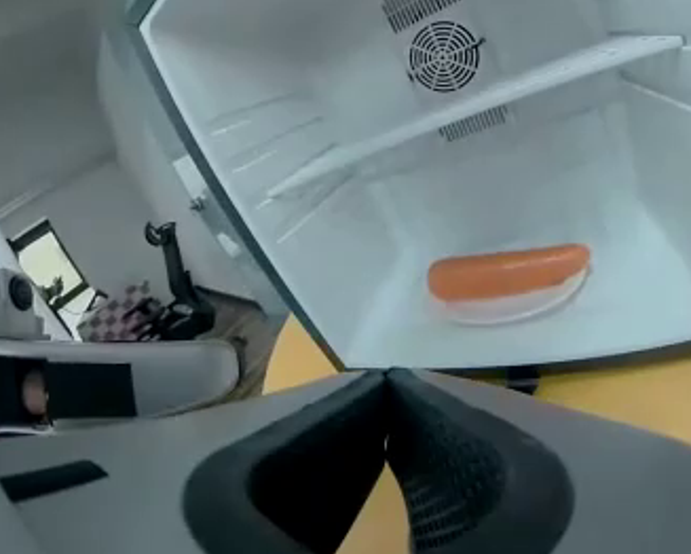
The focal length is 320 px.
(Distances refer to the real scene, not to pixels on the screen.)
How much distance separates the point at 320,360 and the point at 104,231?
10.105 feet

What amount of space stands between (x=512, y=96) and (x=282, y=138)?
0.256 m

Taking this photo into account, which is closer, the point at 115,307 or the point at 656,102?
the point at 656,102

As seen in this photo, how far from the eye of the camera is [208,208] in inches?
72.77

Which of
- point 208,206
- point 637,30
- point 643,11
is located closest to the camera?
point 643,11

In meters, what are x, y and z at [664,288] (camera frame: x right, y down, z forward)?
(0.276, 0.024, 0.203)

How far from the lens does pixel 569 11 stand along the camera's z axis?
0.663 feet

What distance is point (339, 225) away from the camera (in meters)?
0.403

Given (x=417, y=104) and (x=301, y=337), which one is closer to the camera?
(x=417, y=104)

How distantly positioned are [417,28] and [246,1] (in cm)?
19.3

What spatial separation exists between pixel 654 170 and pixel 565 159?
110 millimetres

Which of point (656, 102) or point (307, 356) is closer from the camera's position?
point (656, 102)

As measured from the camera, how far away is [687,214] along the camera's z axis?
16.9cm

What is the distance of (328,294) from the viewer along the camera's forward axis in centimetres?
37.7

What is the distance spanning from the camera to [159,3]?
0.194 m

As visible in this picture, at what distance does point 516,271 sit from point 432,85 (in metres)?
0.237

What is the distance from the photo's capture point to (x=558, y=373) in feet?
0.853

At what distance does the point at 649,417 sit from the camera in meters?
0.191

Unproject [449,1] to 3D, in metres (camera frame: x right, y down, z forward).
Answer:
(0.106, -0.298, 0.254)

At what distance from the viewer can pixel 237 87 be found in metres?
0.293

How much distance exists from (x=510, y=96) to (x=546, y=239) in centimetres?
25.7

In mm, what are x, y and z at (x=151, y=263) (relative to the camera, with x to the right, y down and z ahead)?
(-1928, -79, 3015)

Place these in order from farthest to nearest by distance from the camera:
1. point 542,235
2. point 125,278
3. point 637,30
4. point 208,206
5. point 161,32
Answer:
point 125,278, point 208,206, point 542,235, point 161,32, point 637,30
